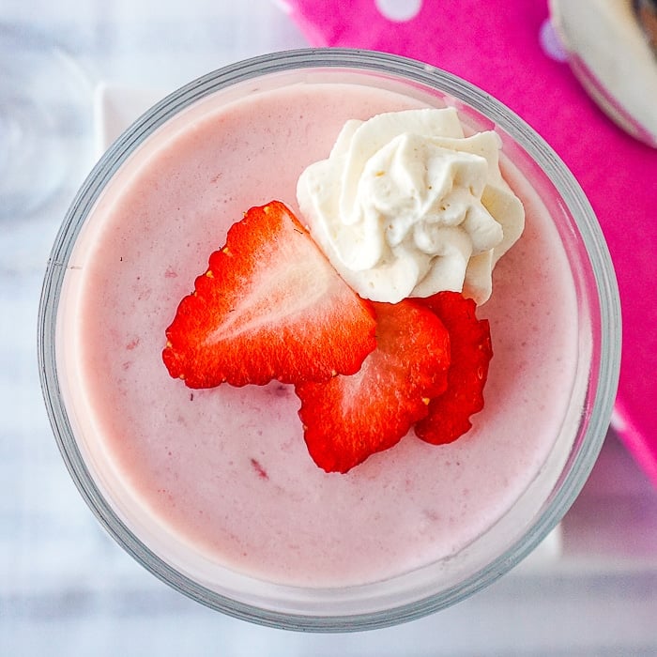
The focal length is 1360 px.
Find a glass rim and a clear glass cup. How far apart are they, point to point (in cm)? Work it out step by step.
Glass rim: at (413, 76), depth ≈ 20.7 cm
Clear glass cup: at (512, 523), depth ≈ 21.0 cm
Difference across the image ≈ 7.0 cm
Depth difference = 21.0 - 20.7 = 0.3 cm
Total distance = √(difference across the image² + depth difference²) = √(7.0² + 0.3²) = 7.0 cm
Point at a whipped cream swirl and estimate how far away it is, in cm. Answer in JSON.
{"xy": [411, 206], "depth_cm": 18.8}
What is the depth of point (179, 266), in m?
0.20
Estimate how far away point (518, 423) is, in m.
0.20
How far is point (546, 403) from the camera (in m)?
0.20
